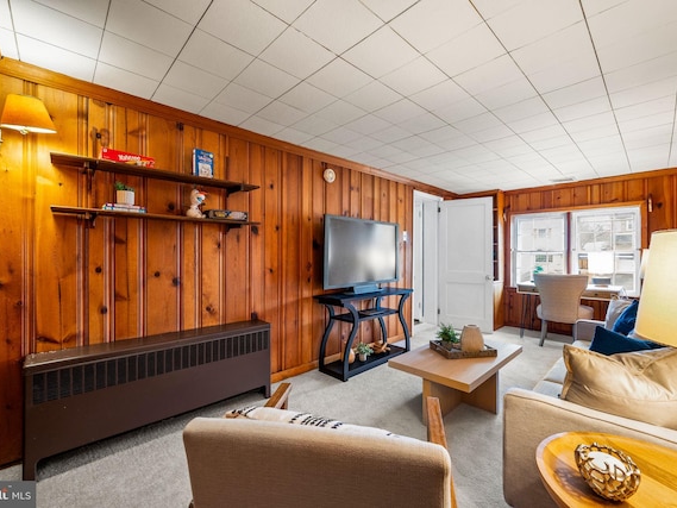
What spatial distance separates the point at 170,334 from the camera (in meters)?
2.37

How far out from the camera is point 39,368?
67.6 inches

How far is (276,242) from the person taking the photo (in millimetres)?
3119

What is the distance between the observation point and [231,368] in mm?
2481

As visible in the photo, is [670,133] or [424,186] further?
[424,186]

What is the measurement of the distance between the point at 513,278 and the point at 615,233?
1.51 m

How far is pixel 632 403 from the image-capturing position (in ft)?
4.10

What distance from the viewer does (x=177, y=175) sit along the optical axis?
2283 millimetres

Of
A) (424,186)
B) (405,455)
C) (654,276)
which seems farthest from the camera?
(424,186)

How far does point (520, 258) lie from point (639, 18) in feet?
14.9

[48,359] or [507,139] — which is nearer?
[48,359]

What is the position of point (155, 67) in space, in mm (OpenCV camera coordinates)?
(-1109, -1129, 1900)

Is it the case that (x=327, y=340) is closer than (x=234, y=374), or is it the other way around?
(x=234, y=374)

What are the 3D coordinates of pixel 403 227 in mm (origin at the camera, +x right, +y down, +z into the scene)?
(957, -384, 4662)

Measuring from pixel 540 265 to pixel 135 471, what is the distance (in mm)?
5815

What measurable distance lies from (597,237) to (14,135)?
6585 millimetres

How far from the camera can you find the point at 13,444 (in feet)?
6.12

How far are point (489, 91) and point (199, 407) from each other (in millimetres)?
3057

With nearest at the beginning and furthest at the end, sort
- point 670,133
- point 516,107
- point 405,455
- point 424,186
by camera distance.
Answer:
point 405,455 < point 516,107 < point 670,133 < point 424,186

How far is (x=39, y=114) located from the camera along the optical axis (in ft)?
5.62

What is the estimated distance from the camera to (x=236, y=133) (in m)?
2.81

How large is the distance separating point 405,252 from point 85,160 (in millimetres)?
3807

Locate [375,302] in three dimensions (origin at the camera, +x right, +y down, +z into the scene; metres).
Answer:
(0.46, 0.62, 4.02)
